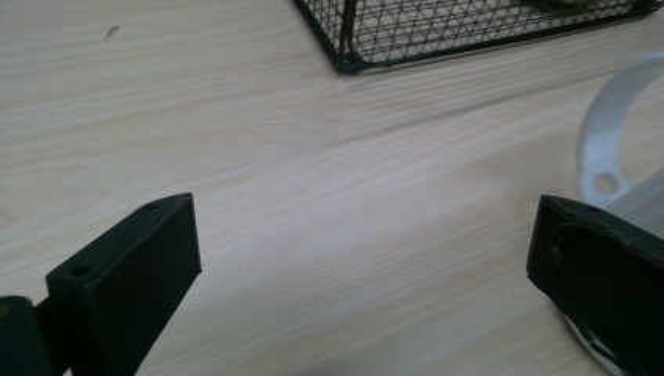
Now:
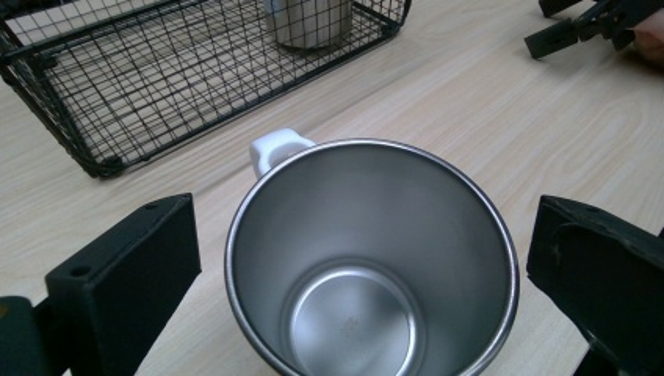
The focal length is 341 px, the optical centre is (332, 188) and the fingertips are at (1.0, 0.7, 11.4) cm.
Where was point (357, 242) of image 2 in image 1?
out of view
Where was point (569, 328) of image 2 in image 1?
out of view
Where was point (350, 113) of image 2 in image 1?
[600, 83]
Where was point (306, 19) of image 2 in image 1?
out of view
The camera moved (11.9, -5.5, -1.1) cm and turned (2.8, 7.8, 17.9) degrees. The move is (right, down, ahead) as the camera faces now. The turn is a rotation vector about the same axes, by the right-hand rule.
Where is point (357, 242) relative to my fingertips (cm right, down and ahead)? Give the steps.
Same point in image 1: out of view, so can't triangulate
Estimated depth ≈ 15.9 cm
Right of the camera = (x − centre x) × depth / focal length = (357 − 332) × 15.9 / 341 = 1.2 cm
Down from the camera = (y − centre y) × depth / focal length = (242 − 188) × 15.9 / 341 = 2.5 cm
From the fingertips = (right, down, depth) − fingertips = (1.2, 2.5, 15.9) − (1.0, 0.7, 11.4) = (0.2, 1.8, 4.5) cm
Is that point where the fingertips would close? no
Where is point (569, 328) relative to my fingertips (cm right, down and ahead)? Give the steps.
Same point in image 1: out of view, so can't triangulate
Estimated depth ≈ 18.5 cm
Right of the camera ≈ 13.0 cm
Down from the camera ≈ 7.7 cm
From the fingertips = (right, down, depth) − fingertips = (13.0, 7.7, 18.5) − (1.0, 0.7, 11.4) = (12.0, 7.0, 7.1) cm
Is that point where the fingertips would close? no
